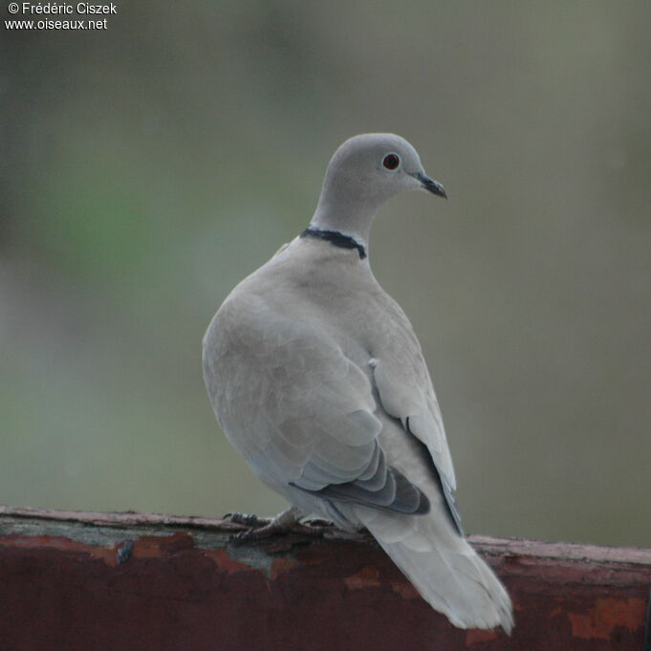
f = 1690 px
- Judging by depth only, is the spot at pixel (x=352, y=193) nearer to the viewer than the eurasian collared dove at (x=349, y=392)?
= No.
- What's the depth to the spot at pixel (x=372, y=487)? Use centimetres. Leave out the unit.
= 77.0
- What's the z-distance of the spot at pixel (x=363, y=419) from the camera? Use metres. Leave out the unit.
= 0.811
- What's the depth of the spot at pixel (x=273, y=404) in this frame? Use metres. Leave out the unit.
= 0.839
